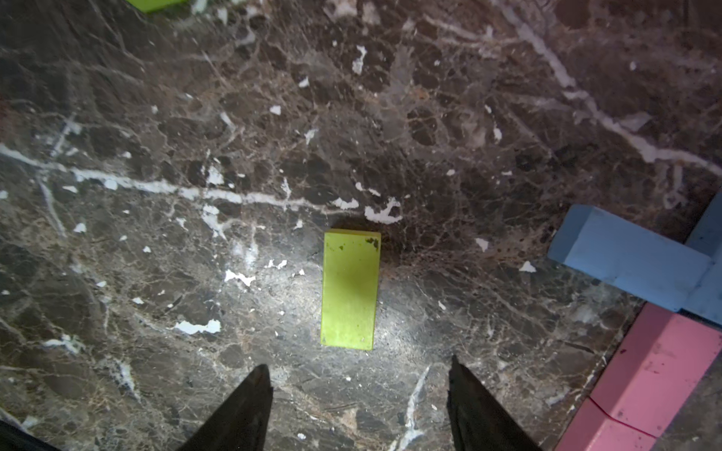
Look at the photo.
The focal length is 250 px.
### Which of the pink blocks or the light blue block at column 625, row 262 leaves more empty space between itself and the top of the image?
the pink blocks

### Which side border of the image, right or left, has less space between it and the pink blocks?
right

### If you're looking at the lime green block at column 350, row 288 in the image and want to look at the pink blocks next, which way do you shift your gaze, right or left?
right

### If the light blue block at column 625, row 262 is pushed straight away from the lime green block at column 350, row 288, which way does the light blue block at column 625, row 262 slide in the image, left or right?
right

